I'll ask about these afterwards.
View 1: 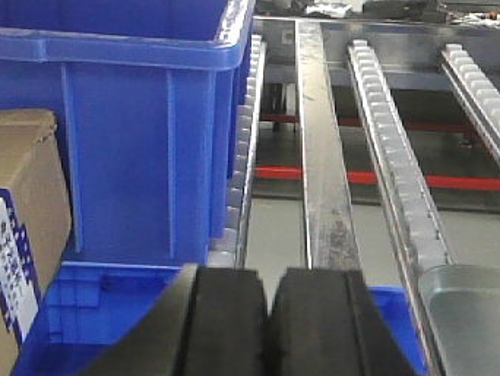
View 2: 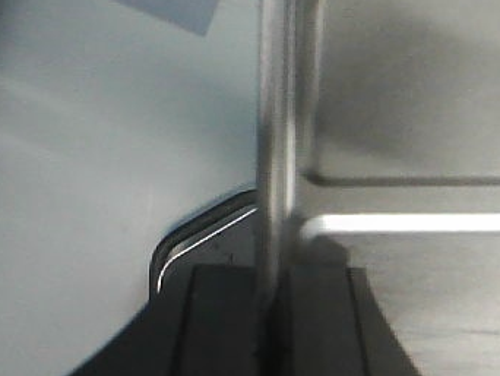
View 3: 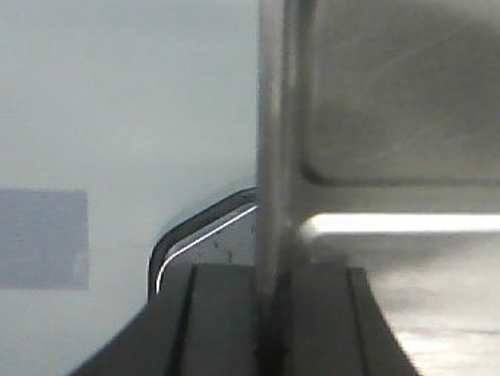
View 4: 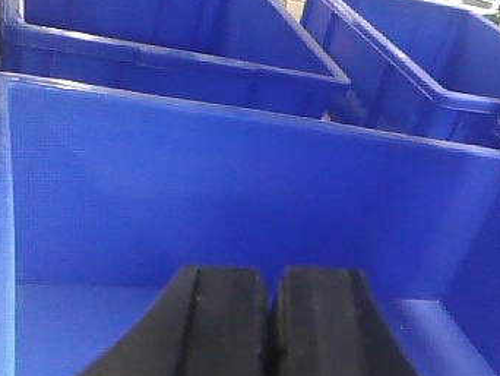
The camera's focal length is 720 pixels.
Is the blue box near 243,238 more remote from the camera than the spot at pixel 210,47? No.
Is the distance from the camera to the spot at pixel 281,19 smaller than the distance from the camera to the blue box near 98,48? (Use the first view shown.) No.
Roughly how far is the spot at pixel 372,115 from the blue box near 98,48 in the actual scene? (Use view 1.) Best guess: 489 millimetres.
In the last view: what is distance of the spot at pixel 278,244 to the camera It's about 622 millimetres away.
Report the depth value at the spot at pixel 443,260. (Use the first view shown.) I'd estimate 536 millimetres.
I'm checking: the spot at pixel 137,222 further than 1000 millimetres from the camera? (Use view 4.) No.
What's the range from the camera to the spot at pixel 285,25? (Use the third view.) Depth: 126 millimetres.
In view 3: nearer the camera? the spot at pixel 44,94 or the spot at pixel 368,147 The spot at pixel 368,147 is nearer.
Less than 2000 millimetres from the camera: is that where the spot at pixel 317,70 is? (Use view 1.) Yes.
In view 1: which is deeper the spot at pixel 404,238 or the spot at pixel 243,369 It's the spot at pixel 404,238.
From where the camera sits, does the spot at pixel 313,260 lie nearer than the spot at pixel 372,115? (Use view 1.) Yes.
